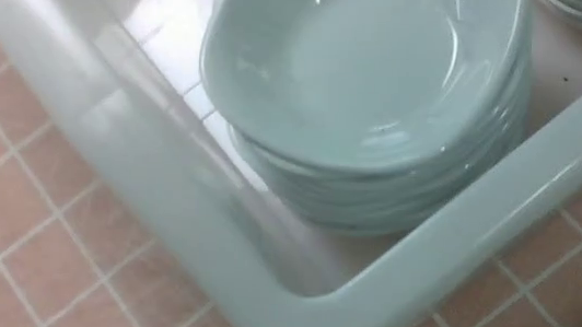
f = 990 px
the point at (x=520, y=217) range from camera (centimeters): 32
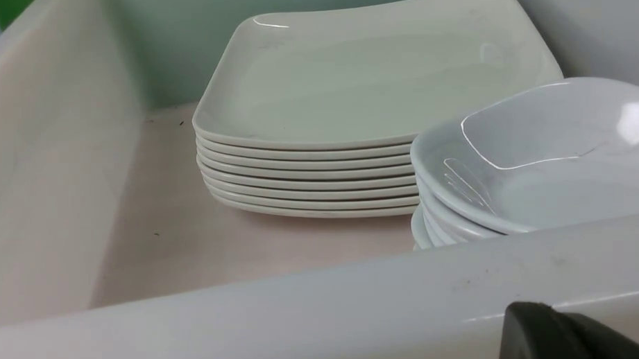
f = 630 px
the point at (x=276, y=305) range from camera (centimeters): 14
